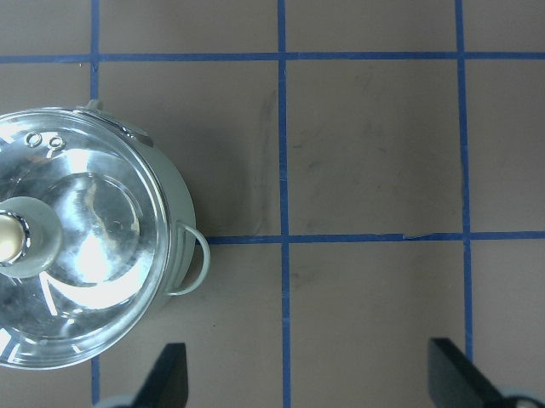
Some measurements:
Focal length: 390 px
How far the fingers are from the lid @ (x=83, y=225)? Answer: 0.365 m
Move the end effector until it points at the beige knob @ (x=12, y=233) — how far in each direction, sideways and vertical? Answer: 0.217 m to the left / 0.022 m up
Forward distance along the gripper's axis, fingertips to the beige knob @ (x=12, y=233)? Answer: 0.150 m
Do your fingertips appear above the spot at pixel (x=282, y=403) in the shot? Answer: yes
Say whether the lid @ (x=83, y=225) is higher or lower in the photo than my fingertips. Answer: higher
